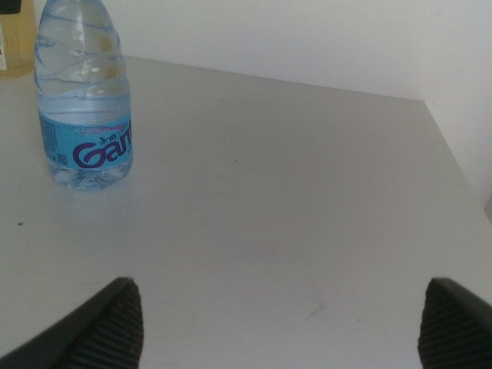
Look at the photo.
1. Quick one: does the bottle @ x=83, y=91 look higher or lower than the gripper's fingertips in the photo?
higher
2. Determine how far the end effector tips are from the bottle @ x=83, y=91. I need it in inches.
10.1 in
